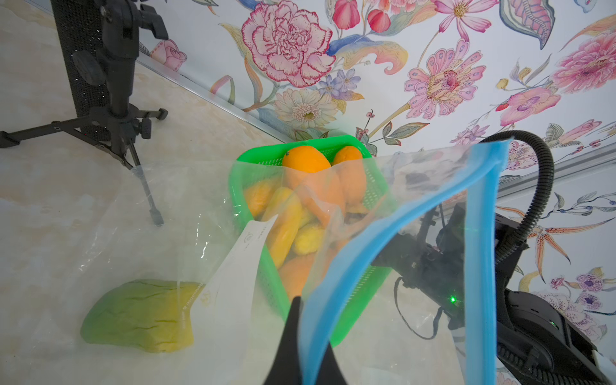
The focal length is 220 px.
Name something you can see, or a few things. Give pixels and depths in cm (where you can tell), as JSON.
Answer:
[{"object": "zip-top bag", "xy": [416, 180]}, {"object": "green-yellow mango", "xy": [140, 313], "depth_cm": 23.4}, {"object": "tripod", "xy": [113, 99], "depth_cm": 20.2}]

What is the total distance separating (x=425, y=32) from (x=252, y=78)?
1.016 ft

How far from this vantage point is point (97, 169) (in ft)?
0.87

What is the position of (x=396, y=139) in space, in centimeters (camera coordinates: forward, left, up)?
(54.2, -22.9, 11.4)

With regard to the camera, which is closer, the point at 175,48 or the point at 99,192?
the point at 99,192

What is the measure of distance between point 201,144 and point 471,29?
475 mm

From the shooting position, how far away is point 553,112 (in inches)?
18.54

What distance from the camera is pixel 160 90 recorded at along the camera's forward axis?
0.36 metres

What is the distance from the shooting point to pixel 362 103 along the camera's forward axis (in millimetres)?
458

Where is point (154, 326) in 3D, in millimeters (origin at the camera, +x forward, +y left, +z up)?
(235, 164, -142)

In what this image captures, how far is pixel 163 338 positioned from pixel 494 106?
682 millimetres

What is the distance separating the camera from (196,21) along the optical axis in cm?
34.5

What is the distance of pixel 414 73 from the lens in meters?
0.41

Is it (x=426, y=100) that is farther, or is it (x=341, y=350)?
(x=426, y=100)

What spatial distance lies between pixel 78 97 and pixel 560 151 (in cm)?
97.3

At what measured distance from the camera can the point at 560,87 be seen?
42.3 centimetres

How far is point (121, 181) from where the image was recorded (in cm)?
27.6

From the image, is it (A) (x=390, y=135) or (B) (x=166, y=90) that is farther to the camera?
(A) (x=390, y=135)
